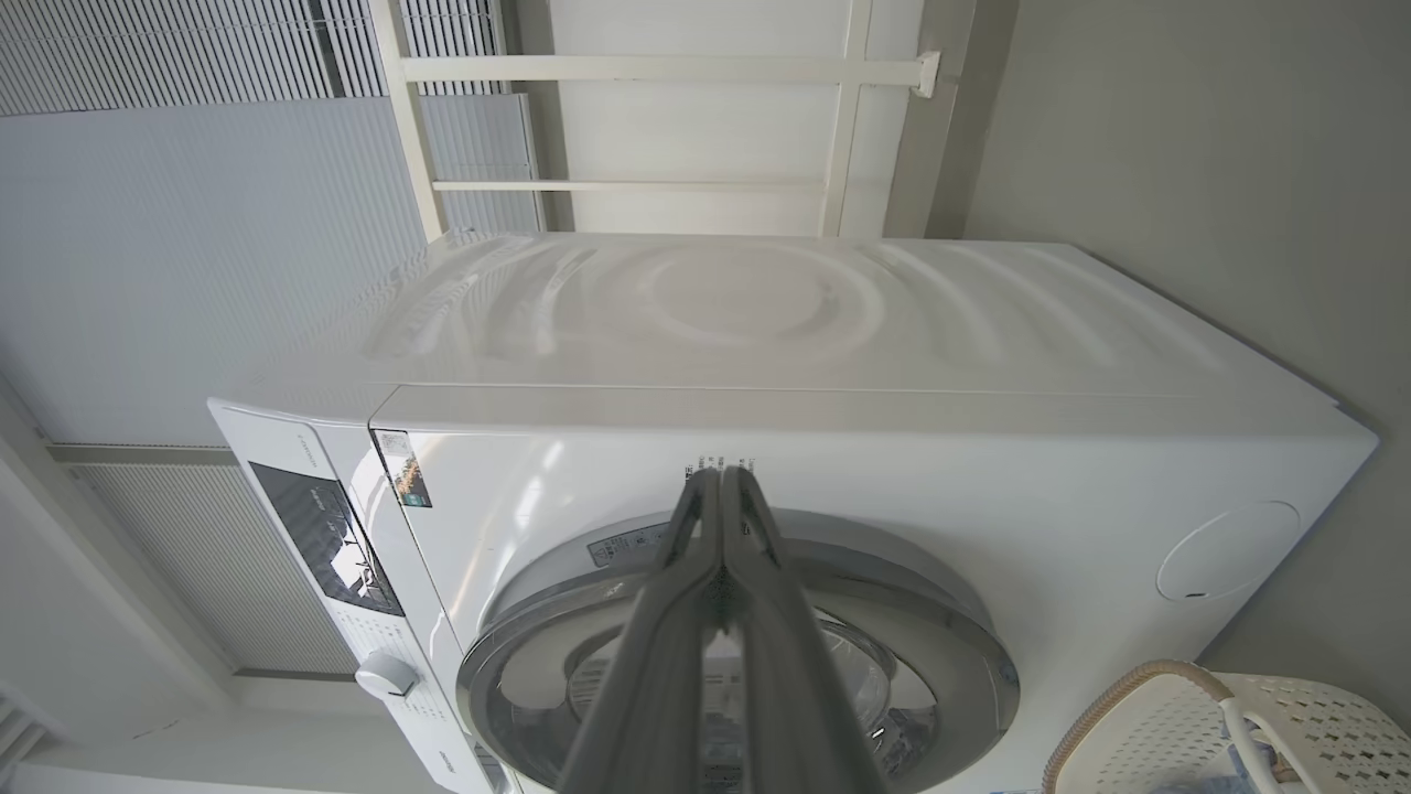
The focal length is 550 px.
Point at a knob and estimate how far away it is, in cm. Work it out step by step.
Location: (386, 674)
Endpoints: (364, 662), (409, 691)
Apparent size = √((409 − 364)² + (691 − 662)²) = 54 px
Physical size ≈ 4.7 cm
Distance = focal length × physical size / apparent size = 550 × 4.7 / 54 = 47.9 cm
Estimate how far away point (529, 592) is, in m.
0.366
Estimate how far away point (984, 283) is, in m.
0.481
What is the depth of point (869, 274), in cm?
50.2
